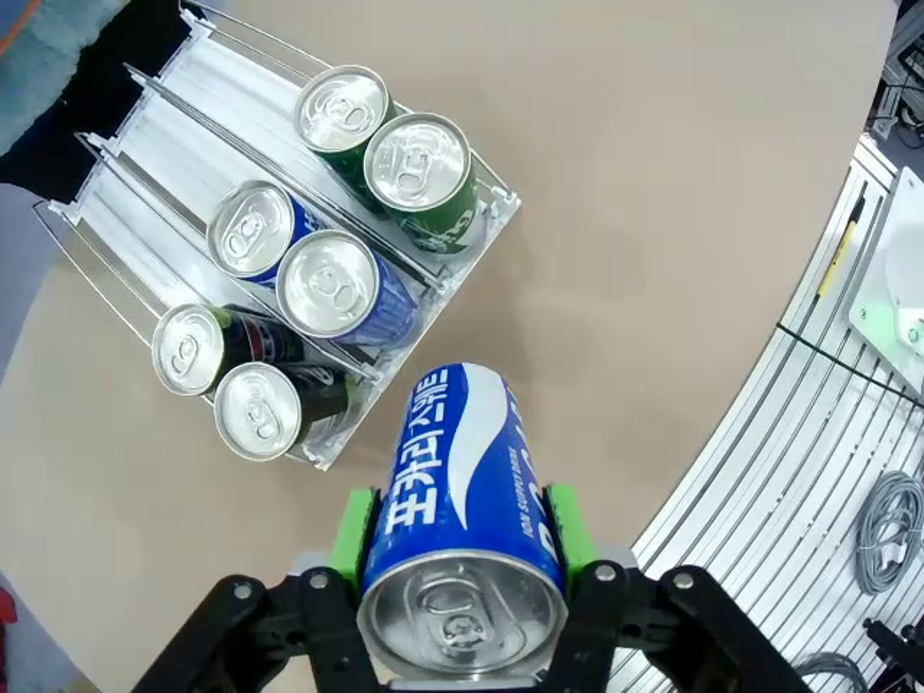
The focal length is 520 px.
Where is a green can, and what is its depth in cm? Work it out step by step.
Location: (419, 155)
Edges: (373, 194), (473, 176)
Size in pixels = sqrt((473 - 373)^2 + (194 - 176)^2) = 102 px
True size: about 4.8 cm
Distance = focal length * true size / size in pixels = 520 * 4.8 / 102 = 24.5 cm
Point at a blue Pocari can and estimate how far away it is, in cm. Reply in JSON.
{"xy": [257, 223], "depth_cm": 24.3}
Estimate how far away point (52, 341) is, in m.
0.411
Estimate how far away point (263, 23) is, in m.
0.400
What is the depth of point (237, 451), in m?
0.256
